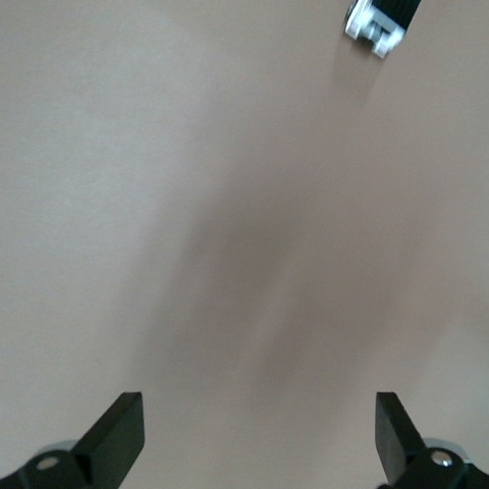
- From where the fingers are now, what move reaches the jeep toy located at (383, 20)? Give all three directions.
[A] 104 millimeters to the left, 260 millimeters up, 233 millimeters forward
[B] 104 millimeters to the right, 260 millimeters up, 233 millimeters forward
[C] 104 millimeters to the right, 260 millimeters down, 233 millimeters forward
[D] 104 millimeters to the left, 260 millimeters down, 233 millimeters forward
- [B] 104 millimeters to the right, 260 millimeters up, 233 millimeters forward
